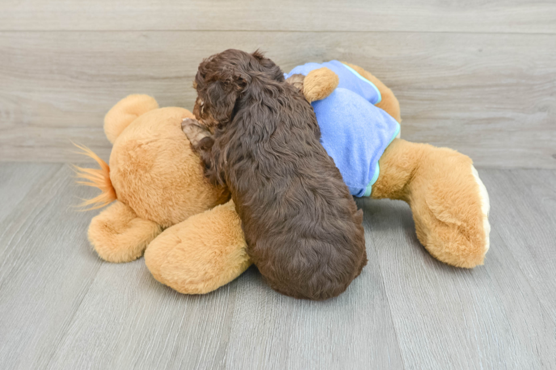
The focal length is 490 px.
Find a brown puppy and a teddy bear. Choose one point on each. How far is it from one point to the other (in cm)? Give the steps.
Brown puppy: at (277, 175), depth ≈ 49.9 cm
Teddy bear: at (209, 216), depth ≈ 54.8 cm
Offset across the image ≈ 8.8 cm
Depth offset = 54.8 − 49.9 = 4.9 cm
Total distance = √(offset across the image² + depth offset²) = √(8.8² + 4.9²) = 10.1 cm
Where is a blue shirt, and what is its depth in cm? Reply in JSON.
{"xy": [352, 126], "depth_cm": 55.3}
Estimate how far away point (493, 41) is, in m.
0.670
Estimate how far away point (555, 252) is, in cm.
60.2
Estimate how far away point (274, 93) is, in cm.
51.8
